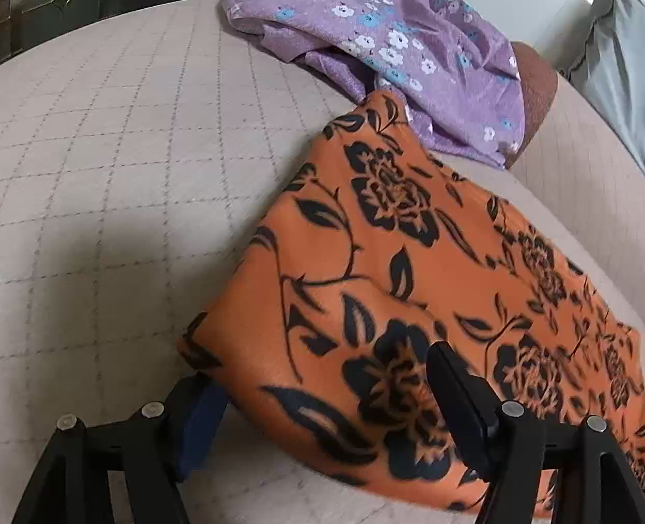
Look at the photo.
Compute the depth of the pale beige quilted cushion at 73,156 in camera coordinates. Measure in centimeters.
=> The camera is 14.2 centimeters from the pale beige quilted cushion at 73,156.
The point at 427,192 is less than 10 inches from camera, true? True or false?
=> true
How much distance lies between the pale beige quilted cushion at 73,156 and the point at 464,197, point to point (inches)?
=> Approximately 11.5 inches.
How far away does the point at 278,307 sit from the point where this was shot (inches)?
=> It's roughly 4.4 inches from the lens.
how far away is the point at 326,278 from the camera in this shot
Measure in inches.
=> Roughly 5.2 inches.
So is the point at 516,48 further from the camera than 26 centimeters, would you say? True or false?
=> true
